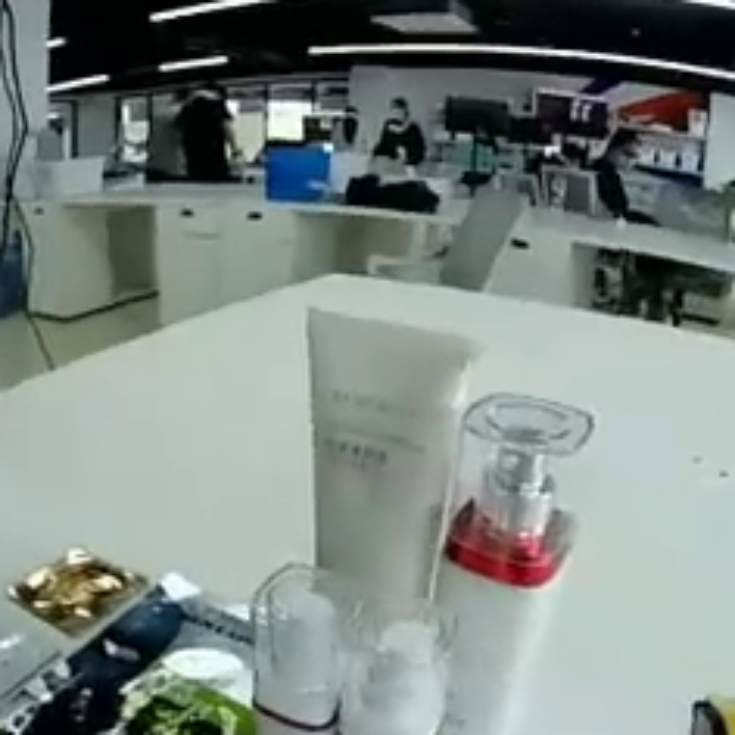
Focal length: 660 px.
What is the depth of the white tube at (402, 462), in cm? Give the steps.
Physical size ≈ 4.8 cm
Edge pixels: (317, 447), (452, 471)
Size in pixels = sqrt((452 - 317)^2 + (471 - 447)^2) = 137 px
Depth = focal length * physical size / size in pixels = 660 * 4.8 / 137 = 23.1 cm
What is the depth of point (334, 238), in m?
2.94
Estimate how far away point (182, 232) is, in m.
3.02
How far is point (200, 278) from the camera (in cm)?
303.0
